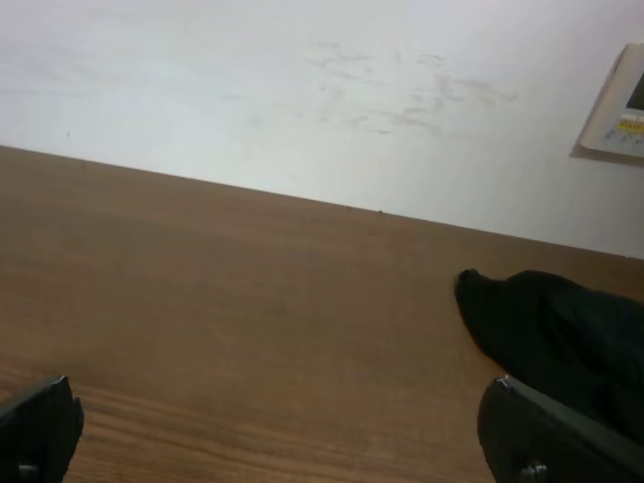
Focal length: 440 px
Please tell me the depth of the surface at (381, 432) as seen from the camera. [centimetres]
30.2
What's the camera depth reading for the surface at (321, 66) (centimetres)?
54.3
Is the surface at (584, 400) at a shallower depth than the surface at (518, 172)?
Yes.
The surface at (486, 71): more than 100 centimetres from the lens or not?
No.
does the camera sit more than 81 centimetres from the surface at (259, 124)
No.
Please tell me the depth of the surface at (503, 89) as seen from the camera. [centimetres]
55.7
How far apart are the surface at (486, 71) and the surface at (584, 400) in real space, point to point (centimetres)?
37.9
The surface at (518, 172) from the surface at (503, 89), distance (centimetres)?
11.5
